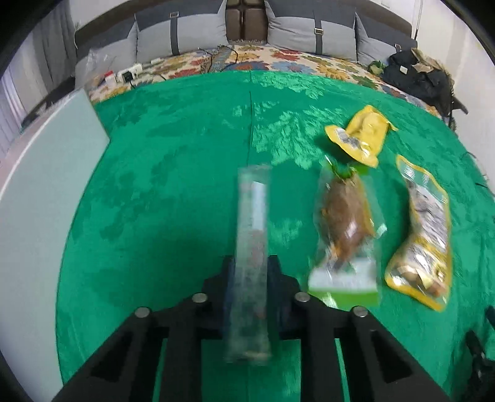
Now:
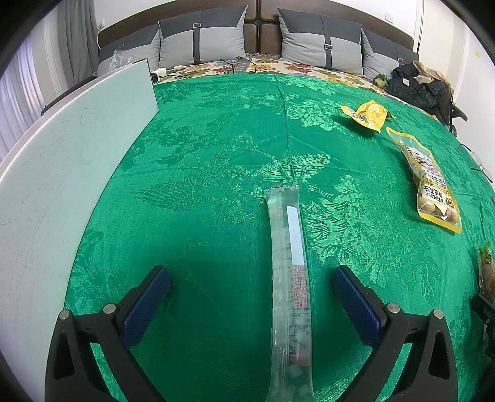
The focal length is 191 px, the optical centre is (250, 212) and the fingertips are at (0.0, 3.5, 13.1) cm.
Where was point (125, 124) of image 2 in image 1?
[67, 182]
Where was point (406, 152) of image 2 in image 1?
[412, 192]
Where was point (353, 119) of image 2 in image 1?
[342, 148]
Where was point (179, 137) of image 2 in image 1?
[122, 194]
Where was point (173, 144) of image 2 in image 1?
[115, 205]
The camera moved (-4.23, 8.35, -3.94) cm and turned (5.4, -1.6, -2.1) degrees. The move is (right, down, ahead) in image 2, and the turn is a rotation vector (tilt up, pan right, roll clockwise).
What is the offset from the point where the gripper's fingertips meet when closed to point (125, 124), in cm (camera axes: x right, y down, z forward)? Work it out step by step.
Same point in image 1: (67, 182)
Lens distortion: too large to triangulate
Depth ≈ 18.6 cm
Right of the camera ≈ -15.9 cm
Down from the camera ≈ -11.2 cm
Offset = (right, down, depth) - fingertips = (-15.9, -11.2, 18.6) - (0.0, 3.5, 13.1) = (-15.9, -14.7, 5.5) cm
Between the fingers? no
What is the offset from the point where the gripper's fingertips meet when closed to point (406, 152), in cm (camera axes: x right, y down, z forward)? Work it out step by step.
Same point in image 1: (412, 192)
Lens distortion: too large to triangulate
Depth ≈ 17.0 cm
Right of the camera ≈ 19.6 cm
Down from the camera ≈ -7.4 cm
Offset = (right, down, depth) - fingertips = (19.6, -7.4, 17.0) - (0.0, 3.5, 13.1) = (19.6, -10.9, 3.9) cm
Between the fingers? no
